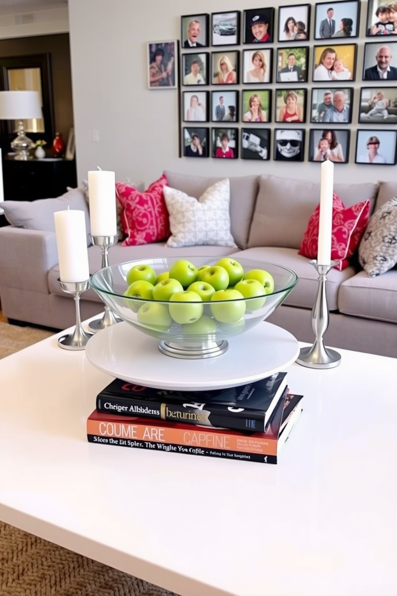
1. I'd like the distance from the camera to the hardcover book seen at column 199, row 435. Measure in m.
1.30
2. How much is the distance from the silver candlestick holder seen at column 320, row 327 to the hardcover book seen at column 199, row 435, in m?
0.47
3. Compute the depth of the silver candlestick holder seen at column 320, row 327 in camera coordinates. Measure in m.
1.68
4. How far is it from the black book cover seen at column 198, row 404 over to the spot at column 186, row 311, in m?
0.14
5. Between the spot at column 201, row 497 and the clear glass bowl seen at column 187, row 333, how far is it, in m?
0.27
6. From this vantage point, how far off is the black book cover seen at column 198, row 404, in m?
1.31
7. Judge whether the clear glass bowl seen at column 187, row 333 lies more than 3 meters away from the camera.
no
